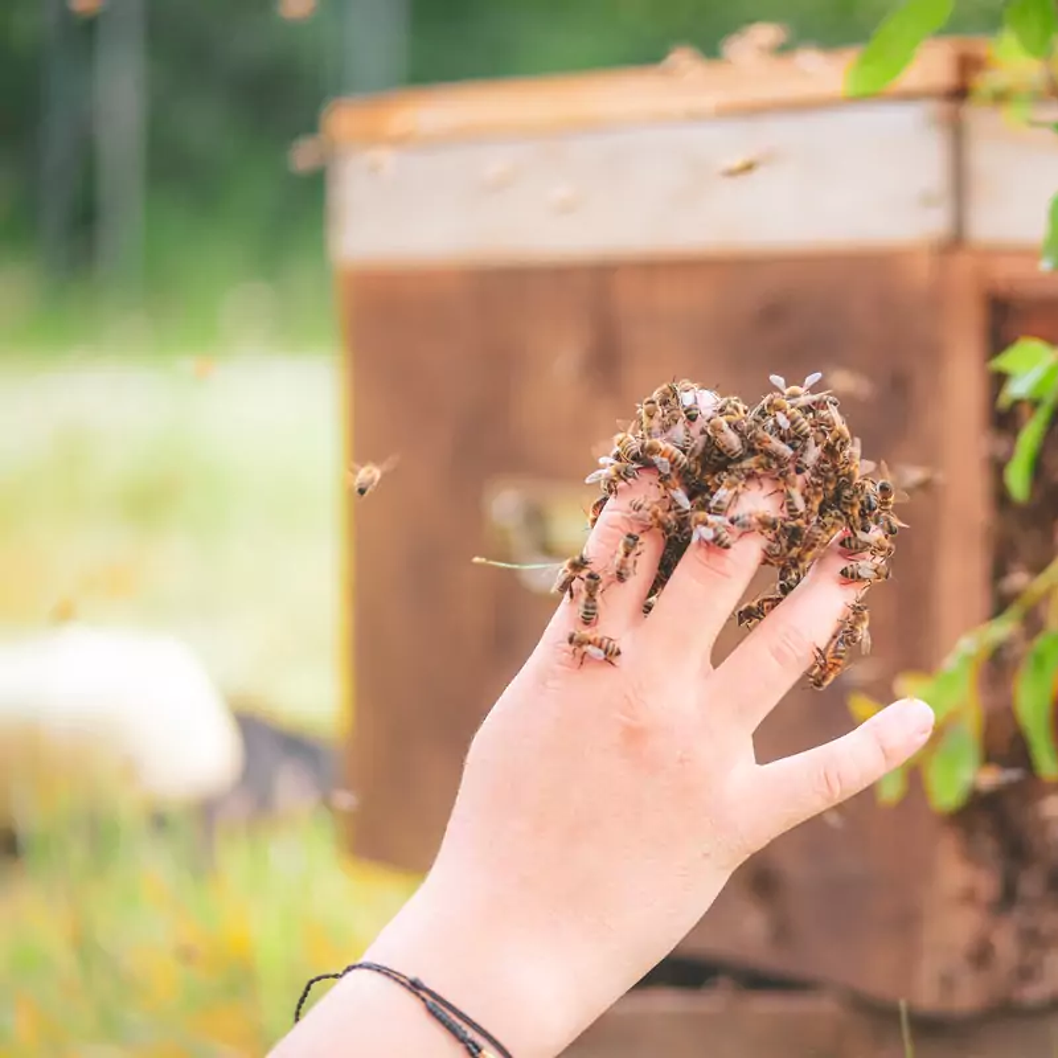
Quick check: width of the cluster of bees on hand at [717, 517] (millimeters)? Maybe 88 millimeters.
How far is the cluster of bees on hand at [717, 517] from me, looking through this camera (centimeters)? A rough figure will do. Roughly 70 centimeters from the viewpoint.
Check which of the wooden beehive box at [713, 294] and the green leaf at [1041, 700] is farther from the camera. It's the wooden beehive box.
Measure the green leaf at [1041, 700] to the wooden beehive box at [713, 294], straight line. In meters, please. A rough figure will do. Looks like 0.26 meters.
